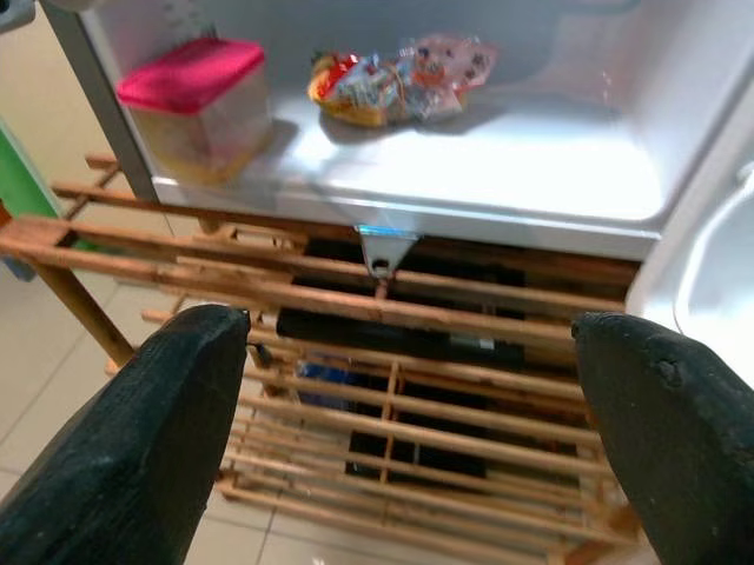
What's the distance from my viewpoint to the pink-lidded container at [197, 102]? Answer in a sentence.
Answer:
It's roughly 28.9cm from the lens.
need width of the pink-lidded container at [197, 102]
Tell me briefly.
Answer:
Around 9.2cm, I'd say.
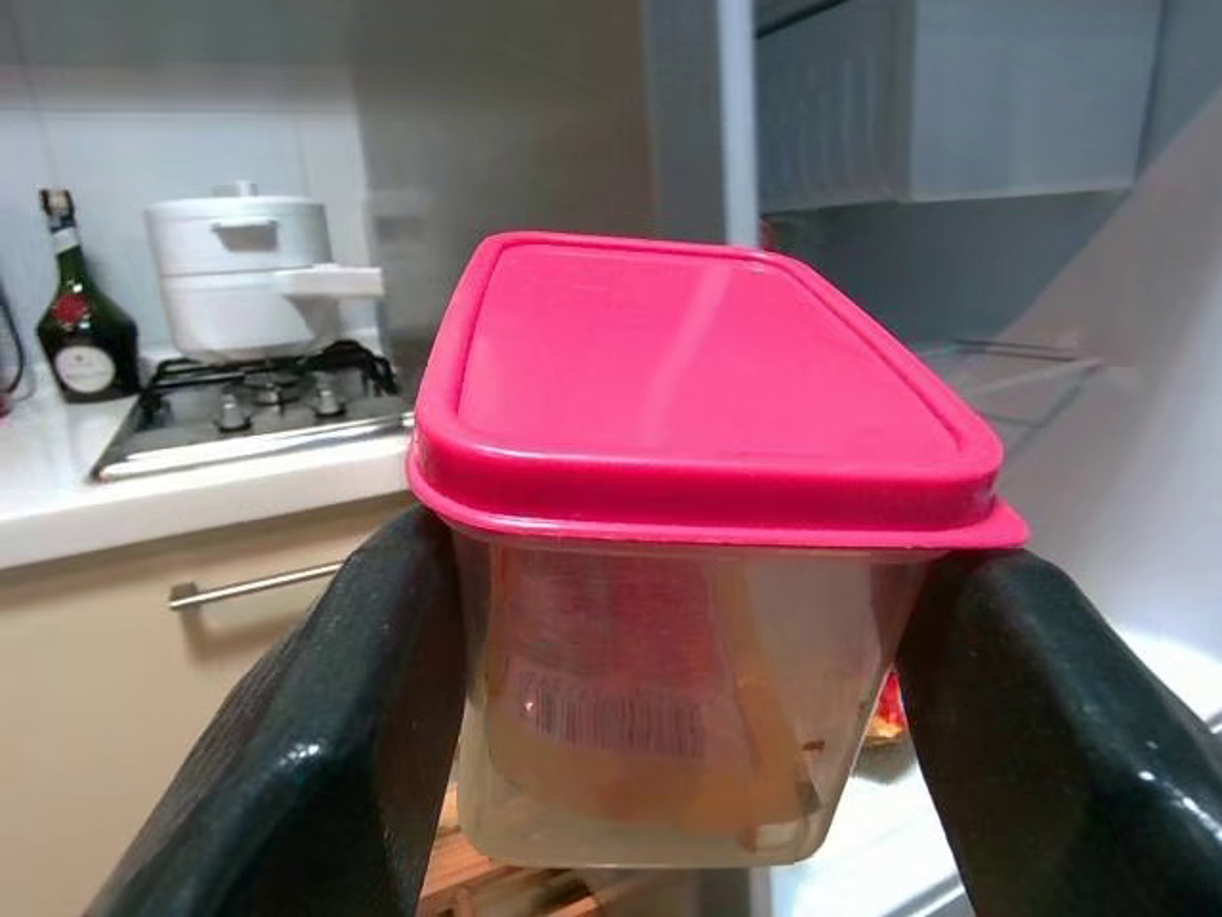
What's the distance from my viewpoint to the pink-lidded container at [697, 478]? Answer in a sentence.
Answer:
It's roughly 7.2cm from the lens.
